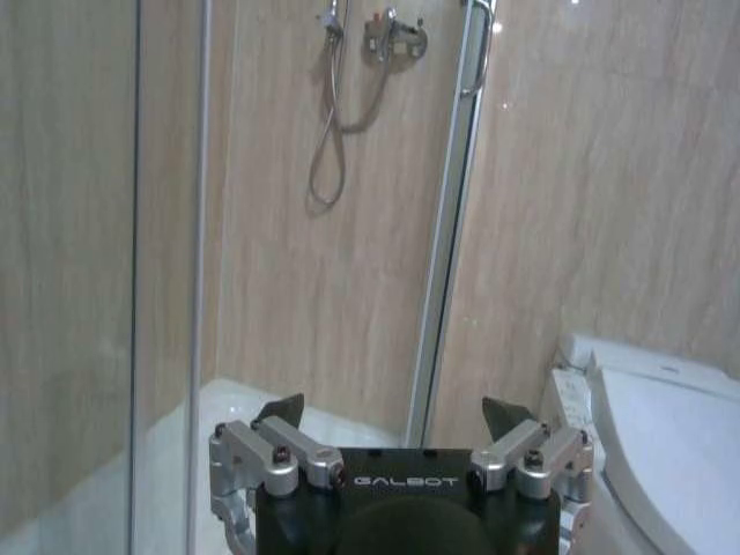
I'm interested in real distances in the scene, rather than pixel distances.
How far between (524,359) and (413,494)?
127.4 centimetres

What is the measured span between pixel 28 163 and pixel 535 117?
131.0 cm

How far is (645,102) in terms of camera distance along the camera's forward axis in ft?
3.83

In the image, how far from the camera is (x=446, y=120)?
1.22 meters

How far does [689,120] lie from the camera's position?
3.780 ft

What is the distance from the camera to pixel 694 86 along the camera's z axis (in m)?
1.14

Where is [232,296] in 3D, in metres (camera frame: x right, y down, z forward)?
(-0.561, 0.050, 1.463)

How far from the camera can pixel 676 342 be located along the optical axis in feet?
4.01

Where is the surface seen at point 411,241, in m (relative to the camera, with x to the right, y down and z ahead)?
(0.118, -0.101, 1.327)

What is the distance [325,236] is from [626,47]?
3.480ft

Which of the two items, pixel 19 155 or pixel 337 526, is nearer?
pixel 337 526

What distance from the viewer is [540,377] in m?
1.30

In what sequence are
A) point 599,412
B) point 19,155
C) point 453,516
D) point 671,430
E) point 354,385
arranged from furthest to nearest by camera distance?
point 354,385, point 599,412, point 671,430, point 19,155, point 453,516

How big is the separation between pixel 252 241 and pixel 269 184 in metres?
0.17

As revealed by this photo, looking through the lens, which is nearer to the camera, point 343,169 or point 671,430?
point 671,430

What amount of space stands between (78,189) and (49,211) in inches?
2.55

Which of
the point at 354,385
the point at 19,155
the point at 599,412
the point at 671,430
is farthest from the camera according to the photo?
the point at 354,385

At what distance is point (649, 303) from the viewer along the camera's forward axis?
4.015ft

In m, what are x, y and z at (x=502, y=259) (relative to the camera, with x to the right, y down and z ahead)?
(0.425, -0.050, 1.285)

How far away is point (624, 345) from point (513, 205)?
46.5 centimetres

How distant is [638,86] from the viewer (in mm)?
1165

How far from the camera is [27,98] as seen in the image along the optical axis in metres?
0.71

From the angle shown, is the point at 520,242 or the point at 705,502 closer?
the point at 705,502
